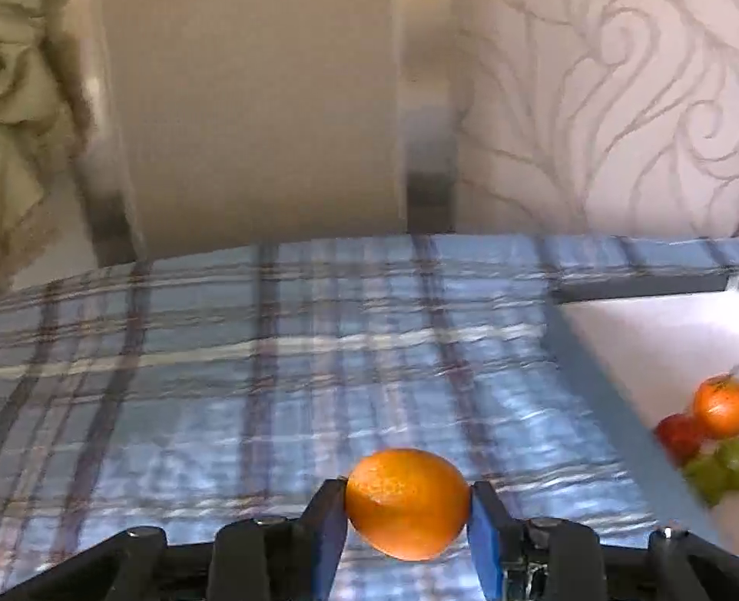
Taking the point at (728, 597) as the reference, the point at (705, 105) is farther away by 0.507 m.
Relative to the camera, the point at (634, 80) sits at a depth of 0.561 m.
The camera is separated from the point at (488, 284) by 0.449 m.
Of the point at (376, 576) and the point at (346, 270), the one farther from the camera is the point at (346, 270).
